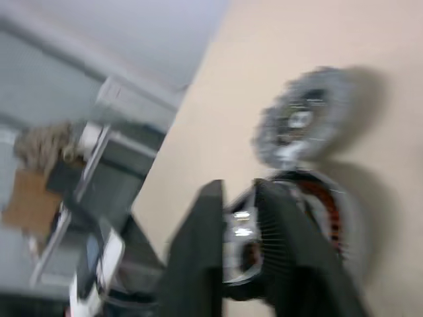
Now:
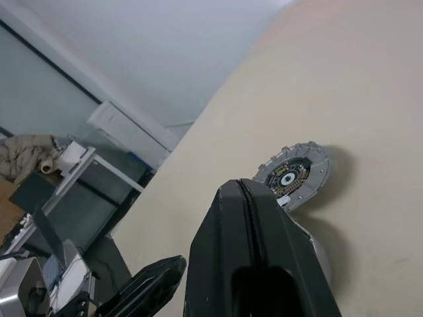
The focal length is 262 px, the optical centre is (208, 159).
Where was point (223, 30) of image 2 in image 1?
out of view
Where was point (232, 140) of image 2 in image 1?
[235, 89]
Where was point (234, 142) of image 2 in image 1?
[237, 90]
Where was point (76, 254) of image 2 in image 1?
[112, 231]
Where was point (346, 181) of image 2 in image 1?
[376, 109]
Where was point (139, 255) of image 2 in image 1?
[159, 229]
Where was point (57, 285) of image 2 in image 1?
[100, 261]
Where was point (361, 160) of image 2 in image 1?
[394, 78]
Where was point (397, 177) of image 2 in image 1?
out of view
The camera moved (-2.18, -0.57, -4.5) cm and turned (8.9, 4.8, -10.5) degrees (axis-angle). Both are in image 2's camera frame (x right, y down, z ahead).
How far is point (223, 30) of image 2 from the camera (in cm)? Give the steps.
Match in image 1: out of view, so can't triangulate
Depth ~ 92.7 cm
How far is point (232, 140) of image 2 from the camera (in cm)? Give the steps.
Match in image 1: (235, 89)
Lens distortion: small
Without the rotation = (235, 89) rotated by (-8.9, -4.8, 10.5) degrees = (221, 135)
Disparity in x = 221 - 232 = -11 px
Pixels from centre = 221 - 208 = 13 px
Depth = (focal length * move right - pixels from centre * move ahead) / disparity = (262 * (-2.18) - 13 * (-4.5)) / (-11) = (-571.16 - (-58.5)) / (-11) = -512.66 / (-11) = 46.6 cm
